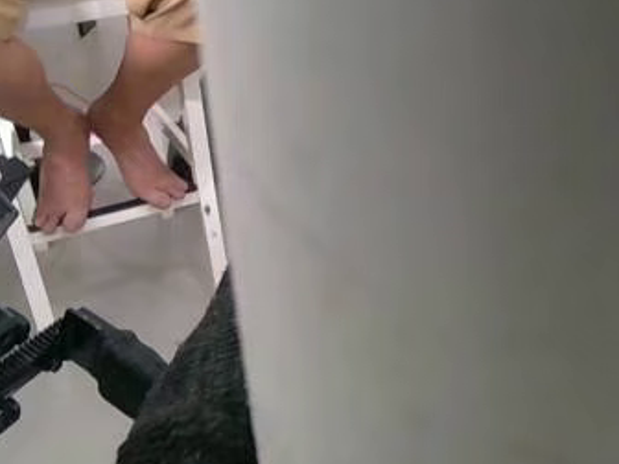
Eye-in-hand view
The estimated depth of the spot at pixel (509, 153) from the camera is 48 mm.
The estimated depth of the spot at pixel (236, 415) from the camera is 73 mm.
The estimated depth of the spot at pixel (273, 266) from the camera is 60 mm.
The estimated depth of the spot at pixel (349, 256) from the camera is 55 mm.
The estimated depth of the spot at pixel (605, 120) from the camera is 46 mm.
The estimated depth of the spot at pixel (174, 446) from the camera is 72 mm.
